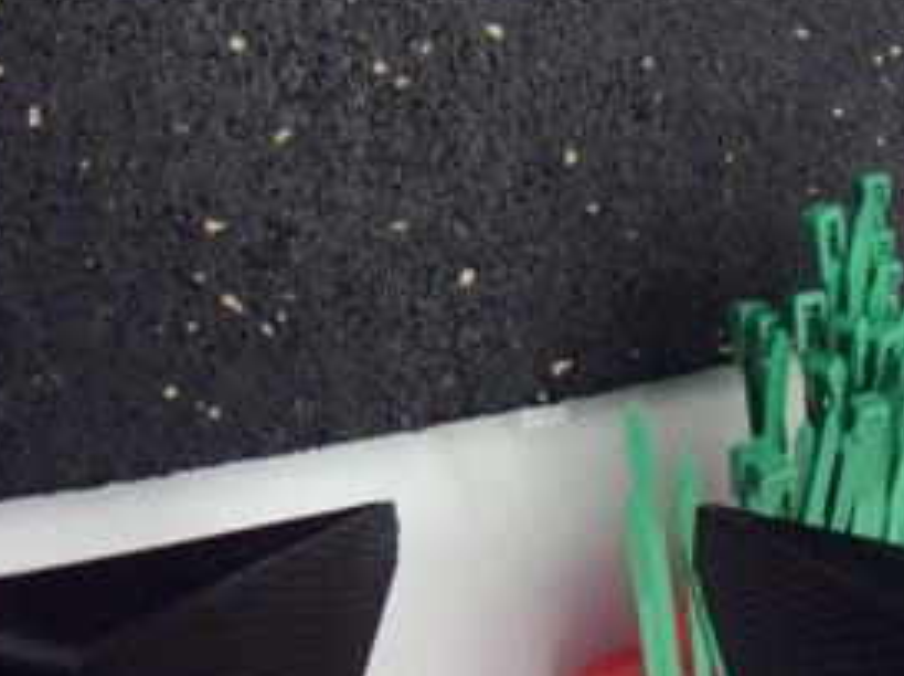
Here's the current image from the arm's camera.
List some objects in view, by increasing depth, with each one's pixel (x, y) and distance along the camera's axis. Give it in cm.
green cable tie: [822, 223]; 14.3 cm
green cable tie: [822, 372]; 14.6 cm
green cable tie: [885, 286]; 15.3 cm
green cable tie: [809, 309]; 15.3 cm
green cable tie: [872, 190]; 16.0 cm
green cable tie: [859, 492]; 16.0 cm
green cable tie: [872, 495]; 16.1 cm

